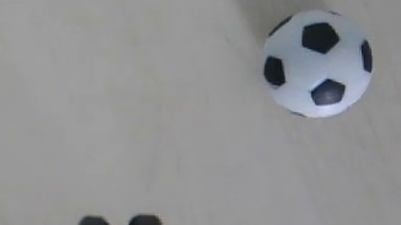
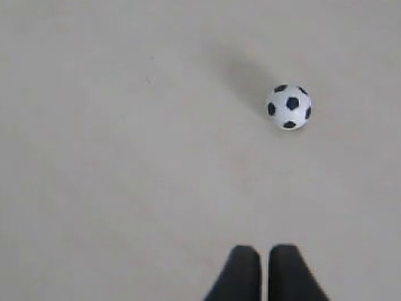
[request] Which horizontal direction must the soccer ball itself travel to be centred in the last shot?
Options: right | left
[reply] left
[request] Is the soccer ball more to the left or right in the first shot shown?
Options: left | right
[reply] right
